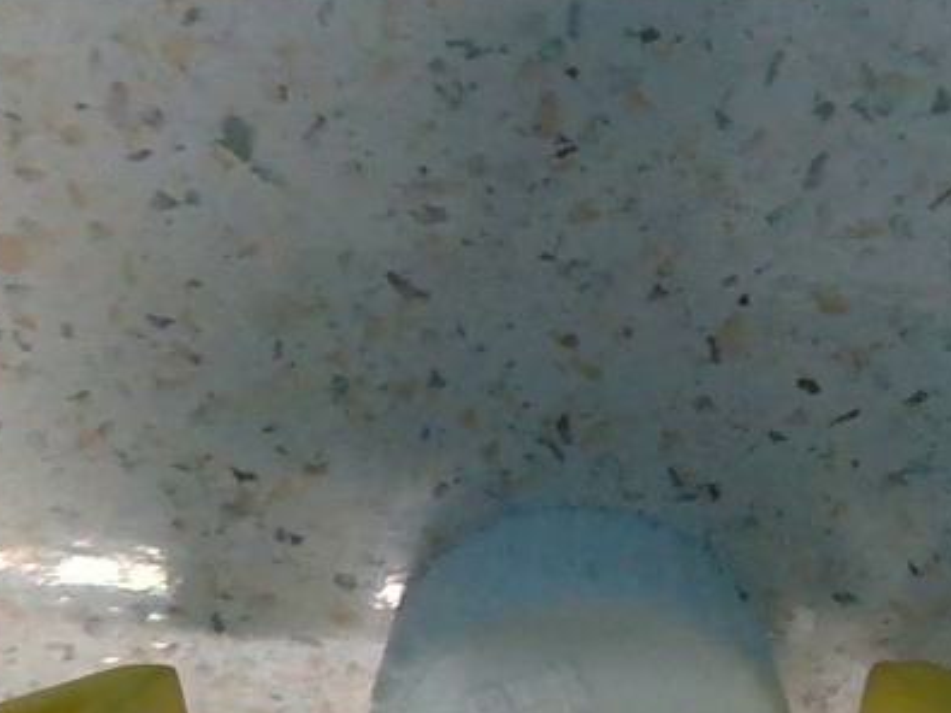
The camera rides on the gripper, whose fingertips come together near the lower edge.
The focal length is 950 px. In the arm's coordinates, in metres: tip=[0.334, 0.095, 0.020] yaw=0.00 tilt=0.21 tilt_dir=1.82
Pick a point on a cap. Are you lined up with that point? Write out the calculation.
Cap: at (576, 711)
Where the gripper would land: (520, 711)
Gap right in the picture ≈ 0.005 m
Gap up in the picture ≈ 0.005 m
Picture right, in the arm's axes = (cos(yaw), sin(yaw)) = (cos(0.00), sin(0.00)) = (1.000, 0.000)
Picture up, in the arm's axes = (-sin(yaw), cos(yaw)) = (0.000, 1.000)
Move = gap right × picture right + gap up × picture up = 0.005 × (1.000, 0.000) + 0.005 × (0.000, 1.000) = (0.005, 0.005) m
Goal = tip + move = (0.334, 0.095) + (0.005, 0.005) = (0.339, 0.100) m
Distance to move = √(0.005² + 0.005²) = 0.007 m
Lined up (within 0.02 m)? 0.007 < 0.02, so yes
